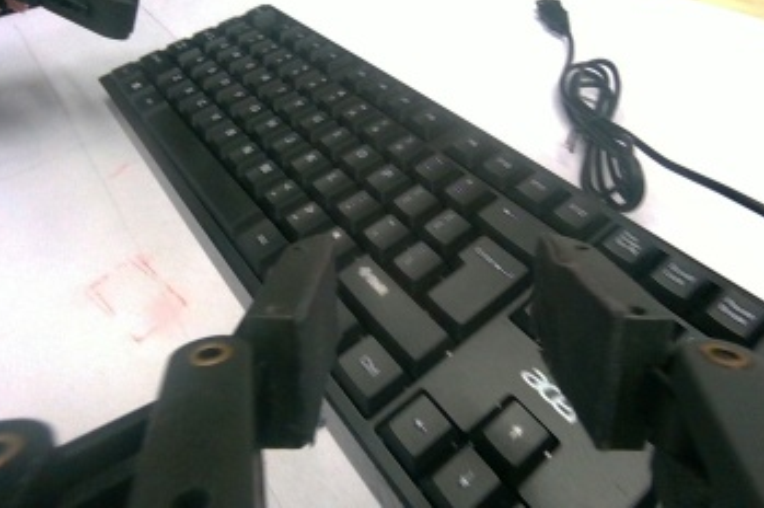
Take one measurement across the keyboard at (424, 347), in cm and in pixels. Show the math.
Physical span ≈ 13.4 cm
Endpoints: (354, 463), (535, 165)
Apparent span = sqrt((535 - 354)^2 + (463 - 165)^2) = 349 px
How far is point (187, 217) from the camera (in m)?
0.228
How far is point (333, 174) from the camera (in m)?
0.208
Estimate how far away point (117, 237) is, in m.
0.224
